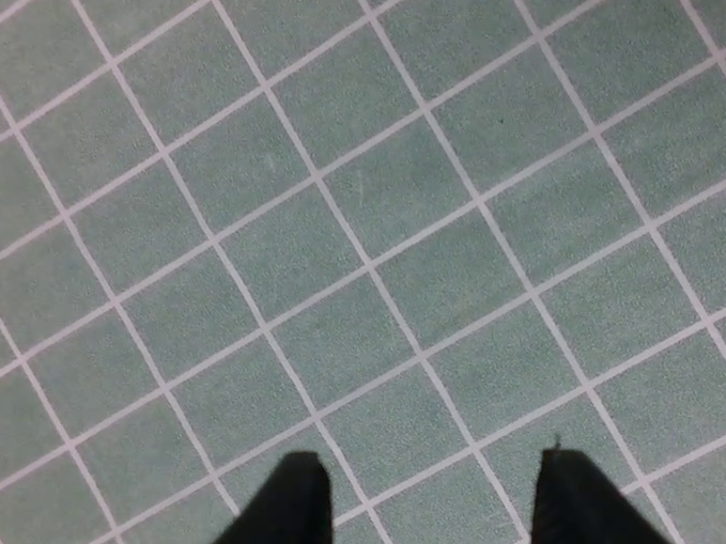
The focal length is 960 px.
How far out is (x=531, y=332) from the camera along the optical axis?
1.145 ft

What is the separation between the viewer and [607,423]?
1.132 feet

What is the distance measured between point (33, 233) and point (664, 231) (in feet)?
0.797

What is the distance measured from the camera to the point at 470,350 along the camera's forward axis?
0.355 meters

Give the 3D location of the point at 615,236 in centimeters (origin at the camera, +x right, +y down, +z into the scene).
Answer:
(9.0, -1.3, 34.0)

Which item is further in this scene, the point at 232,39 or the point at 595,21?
the point at 232,39

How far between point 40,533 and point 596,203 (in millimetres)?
257

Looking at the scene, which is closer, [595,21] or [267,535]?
[267,535]

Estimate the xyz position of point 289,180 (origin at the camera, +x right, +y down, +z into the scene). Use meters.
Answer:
(-0.028, -0.035, 0.366)

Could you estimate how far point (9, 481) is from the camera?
400 millimetres

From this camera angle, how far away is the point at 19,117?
390mm

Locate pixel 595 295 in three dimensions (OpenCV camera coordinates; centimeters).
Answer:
(8.3, 0.8, 34.3)

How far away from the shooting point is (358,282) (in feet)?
1.190

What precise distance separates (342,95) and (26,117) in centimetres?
12.8

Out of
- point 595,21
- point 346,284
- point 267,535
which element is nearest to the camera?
point 267,535

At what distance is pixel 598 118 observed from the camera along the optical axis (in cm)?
33.9

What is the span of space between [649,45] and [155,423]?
0.768 ft

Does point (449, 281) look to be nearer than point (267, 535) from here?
No

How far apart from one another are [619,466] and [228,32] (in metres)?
0.217

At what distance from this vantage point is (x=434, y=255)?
355 mm

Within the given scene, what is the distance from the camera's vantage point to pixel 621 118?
0.337 meters

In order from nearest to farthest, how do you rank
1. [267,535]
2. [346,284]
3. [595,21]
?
[267,535], [595,21], [346,284]

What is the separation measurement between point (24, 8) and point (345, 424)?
0.205 meters
